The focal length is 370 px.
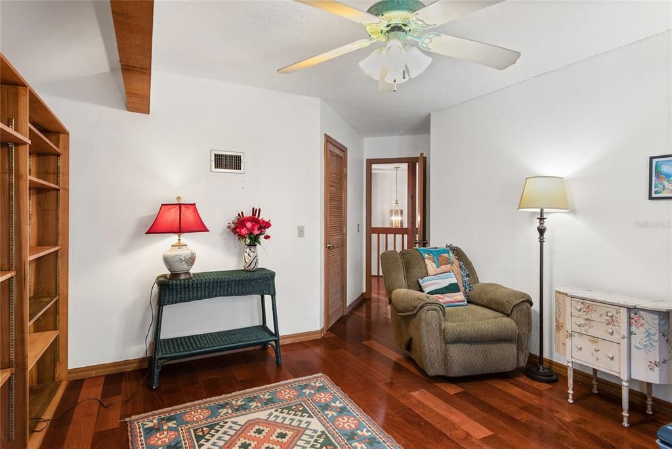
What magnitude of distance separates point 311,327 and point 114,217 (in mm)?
1971

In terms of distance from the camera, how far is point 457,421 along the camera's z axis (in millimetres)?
2209

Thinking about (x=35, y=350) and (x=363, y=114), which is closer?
(x=35, y=350)

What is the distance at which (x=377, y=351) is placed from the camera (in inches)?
133

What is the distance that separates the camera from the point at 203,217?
10.3 ft

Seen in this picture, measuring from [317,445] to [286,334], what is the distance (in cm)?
160

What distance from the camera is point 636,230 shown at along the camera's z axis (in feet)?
8.09

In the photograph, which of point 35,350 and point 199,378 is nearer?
point 35,350

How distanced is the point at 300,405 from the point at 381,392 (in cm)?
57

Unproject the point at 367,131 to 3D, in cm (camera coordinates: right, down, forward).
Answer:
(44, -127, 509)

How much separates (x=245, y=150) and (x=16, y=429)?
236 cm

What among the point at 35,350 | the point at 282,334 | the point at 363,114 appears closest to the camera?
the point at 35,350

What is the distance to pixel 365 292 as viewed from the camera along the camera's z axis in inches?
219

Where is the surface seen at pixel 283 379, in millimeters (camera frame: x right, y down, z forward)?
(-392, 1148, 2762)

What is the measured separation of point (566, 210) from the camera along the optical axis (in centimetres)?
274

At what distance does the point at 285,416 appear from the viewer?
2.25m

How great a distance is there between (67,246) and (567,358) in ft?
11.8

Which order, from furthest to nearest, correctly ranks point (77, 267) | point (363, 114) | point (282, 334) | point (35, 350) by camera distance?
point (363, 114) → point (282, 334) → point (77, 267) → point (35, 350)

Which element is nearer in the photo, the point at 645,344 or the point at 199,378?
the point at 645,344

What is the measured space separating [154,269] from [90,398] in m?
0.96

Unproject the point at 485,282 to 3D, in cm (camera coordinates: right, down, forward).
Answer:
(143, 55, 354)

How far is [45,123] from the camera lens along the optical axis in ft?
7.82

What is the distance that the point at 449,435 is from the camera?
2.06m
